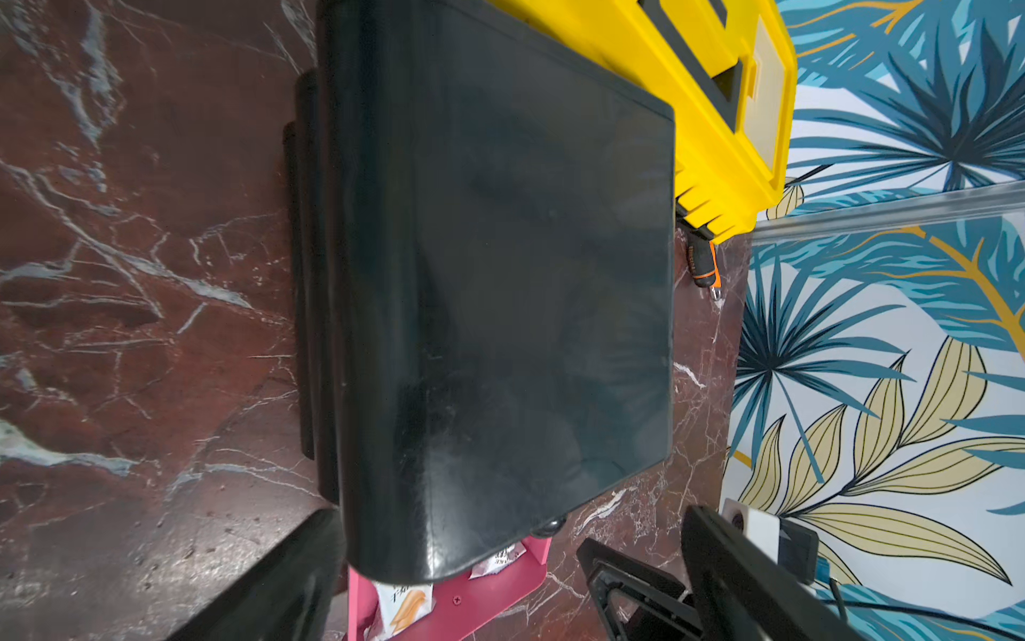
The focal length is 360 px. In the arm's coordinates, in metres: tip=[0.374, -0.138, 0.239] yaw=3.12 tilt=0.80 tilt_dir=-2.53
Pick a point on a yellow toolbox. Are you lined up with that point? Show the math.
Yellow toolbox: at (710, 54)
Spot straight below the gripper: (439, 471)
Gap right in the picture ≈ 0.211 m
Gap up in the picture ≈ 0.220 m
Picture right, in the arm's axes = (cos(yaw), sin(yaw)) = (cos(3.12), sin(3.12)) = (-1.000, 0.022)
Picture up, in the arm's axes = (-sin(yaw), cos(yaw)) = (-0.022, -1.000)
Move = gap right · picture right + gap up · picture up = 0.211 · (-1.000, 0.022) + 0.220 · (-0.022, -1.000) = (-0.216, -0.215) m
New position = tip + move = (0.374, -0.138) + (-0.216, -0.215) = (0.158, -0.353) m
Distance to move = √((-0.216)² + (-0.215)²) = 0.305 m
Lined up (within 0.02 m)? 0.305 ≥ 0.02, so no
